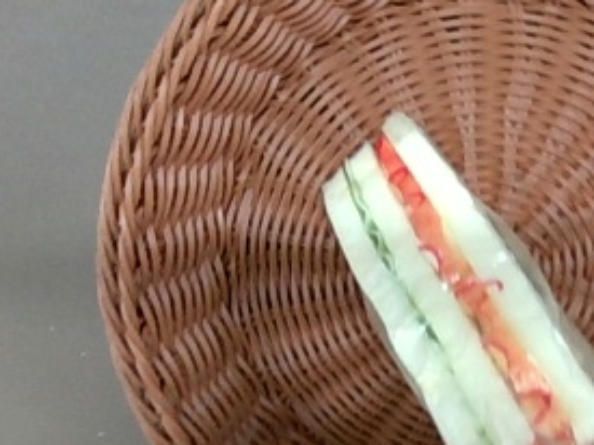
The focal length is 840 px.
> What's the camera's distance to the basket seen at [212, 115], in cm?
33.5cm
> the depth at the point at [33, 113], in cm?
38.0cm
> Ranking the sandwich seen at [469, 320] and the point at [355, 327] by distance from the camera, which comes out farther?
the point at [355, 327]
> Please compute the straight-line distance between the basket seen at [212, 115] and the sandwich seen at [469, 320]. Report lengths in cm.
13.3cm
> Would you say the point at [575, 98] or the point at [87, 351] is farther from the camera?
the point at [87, 351]
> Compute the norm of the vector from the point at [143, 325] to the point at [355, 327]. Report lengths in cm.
8.6cm
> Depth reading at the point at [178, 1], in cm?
36.3cm
